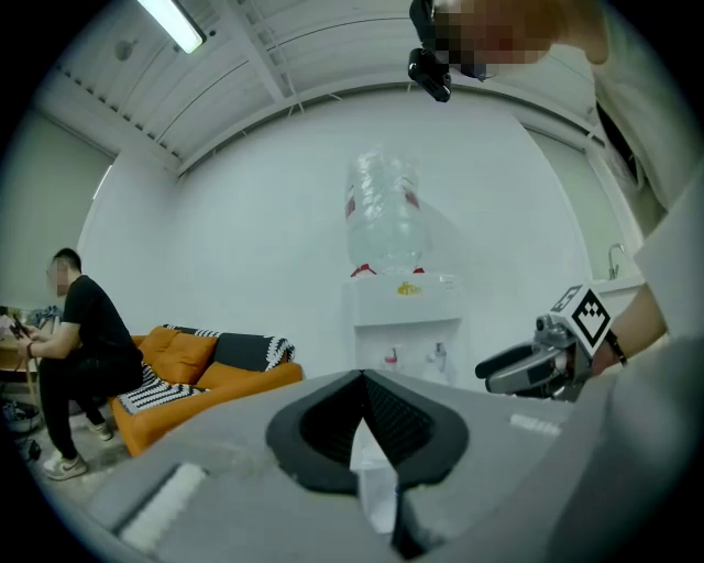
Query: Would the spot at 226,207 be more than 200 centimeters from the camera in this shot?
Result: nope
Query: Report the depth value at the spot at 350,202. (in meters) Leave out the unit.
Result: 0.469
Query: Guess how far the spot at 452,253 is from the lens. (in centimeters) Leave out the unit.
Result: 66.0
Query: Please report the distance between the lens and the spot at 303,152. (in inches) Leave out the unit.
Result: 38.5
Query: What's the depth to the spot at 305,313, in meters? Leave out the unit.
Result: 0.733
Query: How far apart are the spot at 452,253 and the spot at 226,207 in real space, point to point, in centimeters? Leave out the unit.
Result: 157.0
